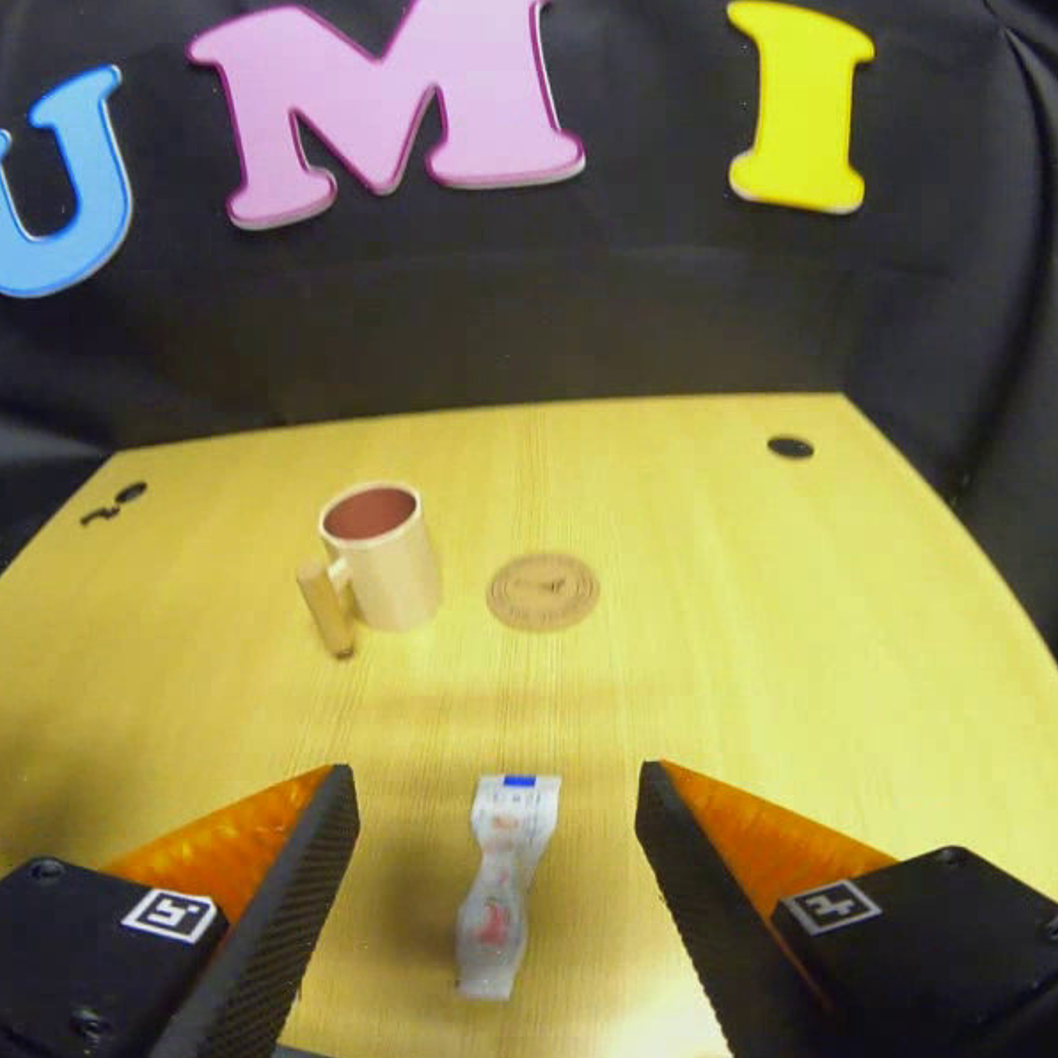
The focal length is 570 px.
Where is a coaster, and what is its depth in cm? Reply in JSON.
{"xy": [542, 590], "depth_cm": 44.7}
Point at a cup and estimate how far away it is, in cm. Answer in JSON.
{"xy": [382, 560], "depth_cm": 39.8}
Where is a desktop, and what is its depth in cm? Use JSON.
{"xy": [840, 670], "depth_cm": 32.0}
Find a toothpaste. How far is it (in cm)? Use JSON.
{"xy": [503, 884], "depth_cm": 25.0}
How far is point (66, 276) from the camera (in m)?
0.502
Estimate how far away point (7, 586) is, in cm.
58.5
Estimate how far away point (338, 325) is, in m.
0.608
